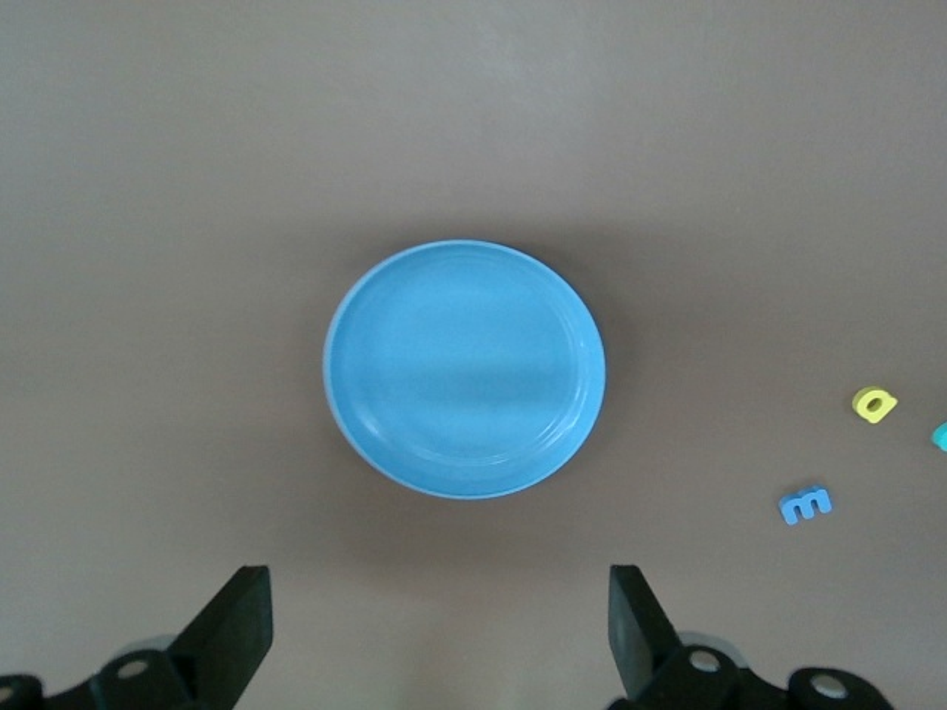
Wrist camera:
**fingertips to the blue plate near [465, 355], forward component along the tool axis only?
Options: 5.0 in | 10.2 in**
10.2 in

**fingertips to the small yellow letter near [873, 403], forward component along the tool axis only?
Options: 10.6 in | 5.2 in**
10.6 in

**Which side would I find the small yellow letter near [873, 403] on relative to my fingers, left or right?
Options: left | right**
right

